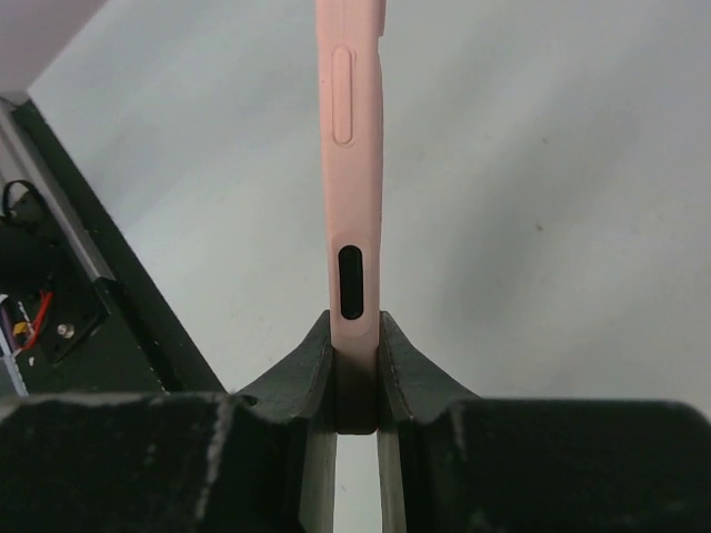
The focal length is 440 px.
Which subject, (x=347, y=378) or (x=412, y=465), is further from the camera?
(x=347, y=378)

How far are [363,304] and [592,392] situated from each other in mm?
217

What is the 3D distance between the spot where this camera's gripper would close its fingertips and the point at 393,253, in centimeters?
17.5

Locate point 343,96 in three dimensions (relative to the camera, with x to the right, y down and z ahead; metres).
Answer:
(-0.003, -0.034, 0.084)

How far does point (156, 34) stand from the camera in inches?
19.00

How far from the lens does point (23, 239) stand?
0.39 m

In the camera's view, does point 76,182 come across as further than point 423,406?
Yes

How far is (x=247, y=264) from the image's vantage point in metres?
0.36

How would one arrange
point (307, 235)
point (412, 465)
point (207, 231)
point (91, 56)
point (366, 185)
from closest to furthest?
point (412, 465) < point (366, 185) < point (307, 235) < point (207, 231) < point (91, 56)

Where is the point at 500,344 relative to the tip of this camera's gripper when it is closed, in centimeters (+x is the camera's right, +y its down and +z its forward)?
(9.1, 3.1, 12.9)

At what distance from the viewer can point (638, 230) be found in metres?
0.27

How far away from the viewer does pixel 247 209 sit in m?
0.38

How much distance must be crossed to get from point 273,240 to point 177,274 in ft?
0.32

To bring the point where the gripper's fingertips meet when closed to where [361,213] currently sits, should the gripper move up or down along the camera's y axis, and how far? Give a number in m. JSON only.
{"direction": "up", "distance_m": 0.029}

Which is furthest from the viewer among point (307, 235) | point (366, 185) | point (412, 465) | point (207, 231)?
point (207, 231)

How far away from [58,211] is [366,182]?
47.5 cm

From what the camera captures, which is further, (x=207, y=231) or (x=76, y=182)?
(x=76, y=182)

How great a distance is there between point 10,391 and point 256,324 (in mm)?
267

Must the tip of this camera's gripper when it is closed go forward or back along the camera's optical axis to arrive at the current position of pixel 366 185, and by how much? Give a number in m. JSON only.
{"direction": "back", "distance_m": 0.059}

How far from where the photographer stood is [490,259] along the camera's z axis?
0.30m

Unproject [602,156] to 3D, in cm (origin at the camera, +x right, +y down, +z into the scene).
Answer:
(16.2, -7.6, 28.9)

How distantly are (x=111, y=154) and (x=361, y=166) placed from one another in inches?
18.15

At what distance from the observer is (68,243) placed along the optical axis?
0.42 meters

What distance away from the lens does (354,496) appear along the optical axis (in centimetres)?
28.4

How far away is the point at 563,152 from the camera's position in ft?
0.98

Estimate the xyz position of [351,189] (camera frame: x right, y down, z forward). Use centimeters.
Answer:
(-0.2, -1.7, 9.1)

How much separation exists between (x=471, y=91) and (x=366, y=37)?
0.931 feet
